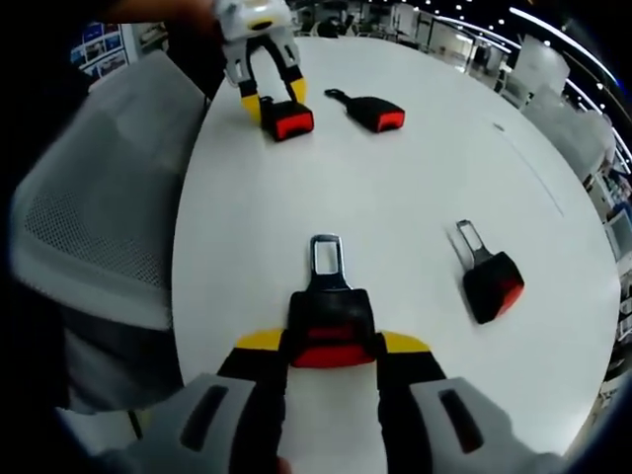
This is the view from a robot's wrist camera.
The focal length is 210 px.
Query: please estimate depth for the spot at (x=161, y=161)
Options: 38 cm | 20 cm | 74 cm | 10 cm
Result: 20 cm
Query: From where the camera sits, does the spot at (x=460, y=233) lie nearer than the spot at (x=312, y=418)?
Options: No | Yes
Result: No
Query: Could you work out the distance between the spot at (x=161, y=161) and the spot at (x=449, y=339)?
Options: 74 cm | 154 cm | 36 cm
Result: 36 cm
